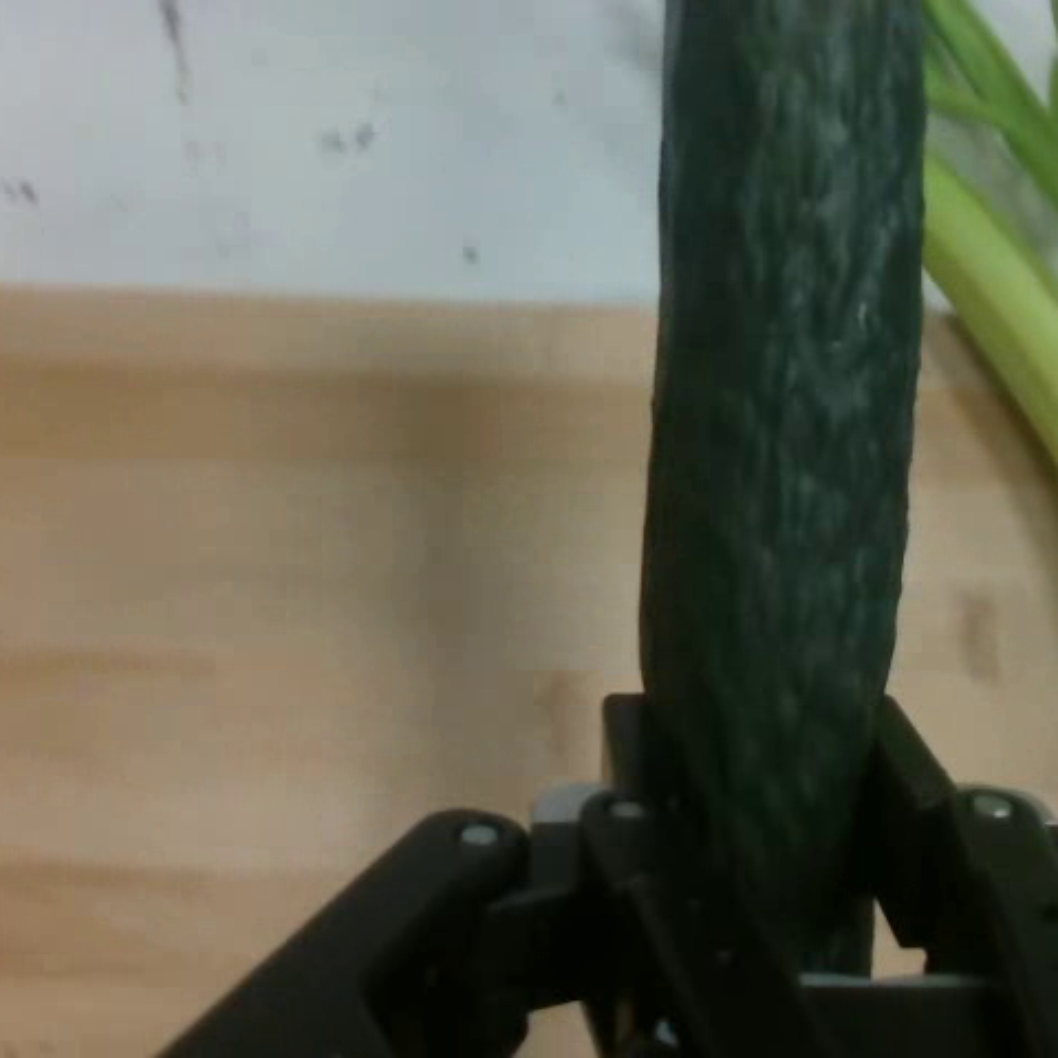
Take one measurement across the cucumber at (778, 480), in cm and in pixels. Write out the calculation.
Real span ~ 2.9 cm
Endpoints: (648, 475), (906, 486)
Apparent span = sqrt((906 - 648)**2 + (486 - 475)**2) = 258 px
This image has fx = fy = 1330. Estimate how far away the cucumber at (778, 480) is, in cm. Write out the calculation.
Distance from the camera = focal length * real span / apparent span = 1330 * 2.9 / 258 = 14.9 cm
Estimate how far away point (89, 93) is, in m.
0.36
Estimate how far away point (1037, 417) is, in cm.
31.3
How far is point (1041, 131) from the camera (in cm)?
34.1
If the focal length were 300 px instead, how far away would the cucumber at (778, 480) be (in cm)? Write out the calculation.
Distance from the camera = focal length * real span / apparent span = 300 * 2.9 / 258 = 3.4 cm
